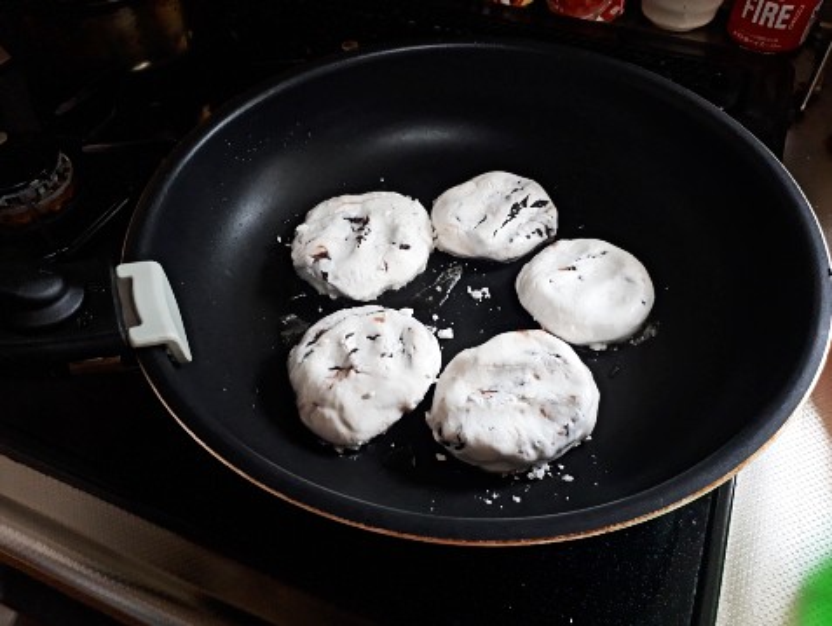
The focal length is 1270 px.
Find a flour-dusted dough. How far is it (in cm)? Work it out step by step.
Position in the image: (513, 401)
Opposite edges: (428, 422), (593, 382)
Apparent span = √((593 − 428)² + (422 − 382)²) = 170 px
Real span ≈ 6.7 cm
Depth = focal length × real span ÷ apparent span = 1270 × 6.7 ÷ 170 = 50.1 cm
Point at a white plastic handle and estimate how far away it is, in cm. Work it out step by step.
Position in the image: (150, 309)
Opposite edges: (128, 264), (178, 361)
Apparent span = √((178 − 128)² + (361 − 264)²) = 109 px
Real span ≈ 4.2 cm
Depth = focal length × real span ÷ apparent span = 1270 × 4.2 ÷ 109 = 48.9 cm
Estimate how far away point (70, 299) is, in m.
0.472
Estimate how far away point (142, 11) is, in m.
0.570
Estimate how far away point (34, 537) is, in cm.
49.7
